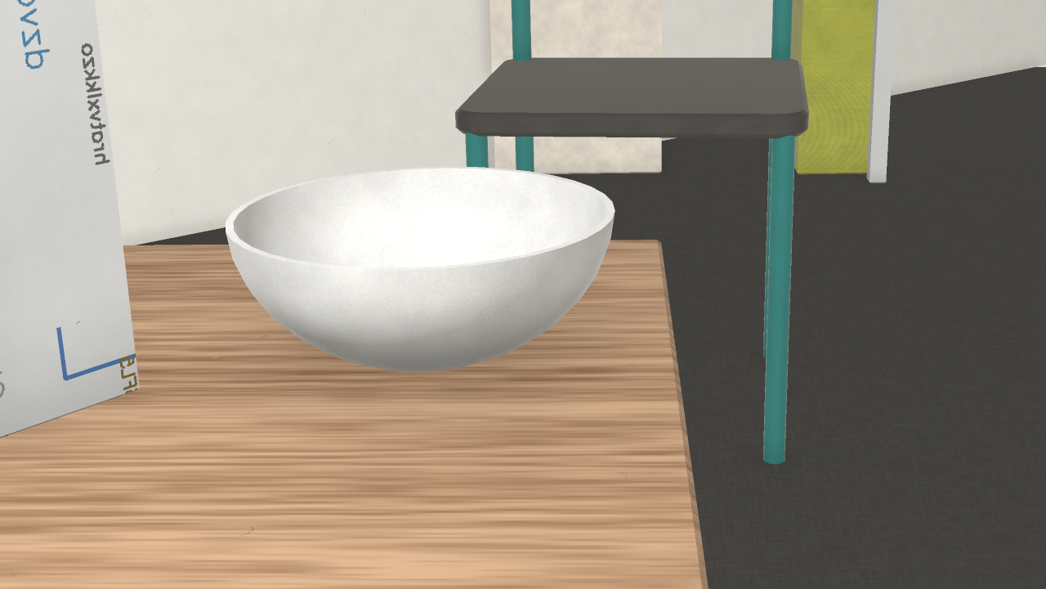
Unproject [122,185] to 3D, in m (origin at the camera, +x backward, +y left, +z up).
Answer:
(-2.913, 0.793, 0.216)

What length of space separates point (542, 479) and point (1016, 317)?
211.8 cm

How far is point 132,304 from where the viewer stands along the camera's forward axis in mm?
631

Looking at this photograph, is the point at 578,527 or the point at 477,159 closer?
the point at 578,527

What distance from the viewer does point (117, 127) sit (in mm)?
2878

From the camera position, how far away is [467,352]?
0.524 m

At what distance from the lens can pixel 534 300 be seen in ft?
1.690

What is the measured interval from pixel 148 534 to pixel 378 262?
8.40 inches

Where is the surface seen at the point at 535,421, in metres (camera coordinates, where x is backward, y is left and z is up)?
(-0.501, -0.004, -0.043)

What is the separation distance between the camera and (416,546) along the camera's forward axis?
1.373ft

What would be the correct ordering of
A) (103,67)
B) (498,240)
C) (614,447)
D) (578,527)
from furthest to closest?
1. (103,67)
2. (498,240)
3. (614,447)
4. (578,527)

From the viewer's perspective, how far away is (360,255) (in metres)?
0.618

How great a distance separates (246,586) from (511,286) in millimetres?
151

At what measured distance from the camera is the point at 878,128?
3.230 metres

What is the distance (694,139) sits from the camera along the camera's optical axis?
3.742 meters

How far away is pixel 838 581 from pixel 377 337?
4.002ft

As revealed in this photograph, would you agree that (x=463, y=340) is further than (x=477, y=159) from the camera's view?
No
